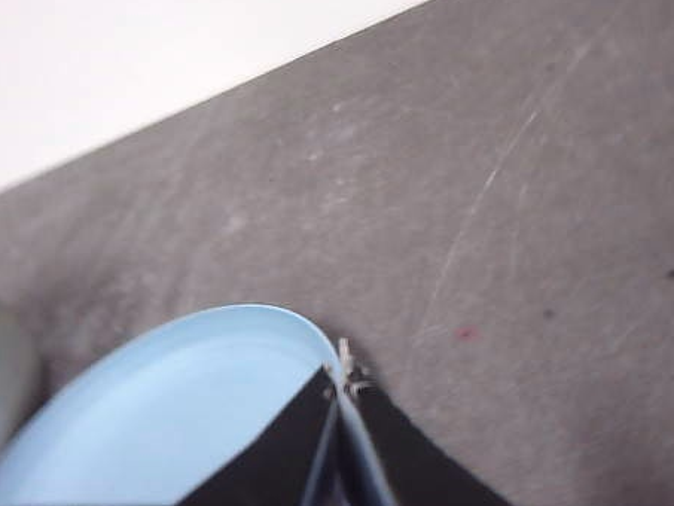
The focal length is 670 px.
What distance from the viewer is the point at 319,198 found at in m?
0.472

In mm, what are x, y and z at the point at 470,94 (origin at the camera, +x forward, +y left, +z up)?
(495, -99, 117)

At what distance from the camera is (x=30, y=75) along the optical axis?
799mm

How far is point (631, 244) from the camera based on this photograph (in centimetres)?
30.3

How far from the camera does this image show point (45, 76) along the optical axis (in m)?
0.800

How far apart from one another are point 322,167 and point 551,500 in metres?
0.330

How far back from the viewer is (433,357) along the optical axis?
0.995ft

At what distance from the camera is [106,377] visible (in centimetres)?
37.0

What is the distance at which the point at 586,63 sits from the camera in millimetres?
451

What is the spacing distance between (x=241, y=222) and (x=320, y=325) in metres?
0.164

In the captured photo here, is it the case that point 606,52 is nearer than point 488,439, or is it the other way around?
point 488,439

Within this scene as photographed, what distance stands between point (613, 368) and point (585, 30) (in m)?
0.322

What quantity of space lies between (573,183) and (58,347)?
1.159 feet

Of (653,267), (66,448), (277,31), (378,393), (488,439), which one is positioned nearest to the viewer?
(378,393)

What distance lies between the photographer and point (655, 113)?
372mm

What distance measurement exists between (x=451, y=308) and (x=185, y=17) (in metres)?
0.568

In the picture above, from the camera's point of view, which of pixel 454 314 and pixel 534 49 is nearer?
pixel 454 314

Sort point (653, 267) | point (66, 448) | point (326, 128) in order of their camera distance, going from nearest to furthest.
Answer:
point (653, 267) → point (66, 448) → point (326, 128)

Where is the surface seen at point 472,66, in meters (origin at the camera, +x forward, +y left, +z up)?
(0.533, -0.108, 0.149)

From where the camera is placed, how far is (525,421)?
0.838ft

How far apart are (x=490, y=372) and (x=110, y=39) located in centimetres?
65.7

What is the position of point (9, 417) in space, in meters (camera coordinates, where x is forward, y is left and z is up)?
(0.354, 0.171, -0.086)

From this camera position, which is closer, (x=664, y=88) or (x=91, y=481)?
(x=91, y=481)
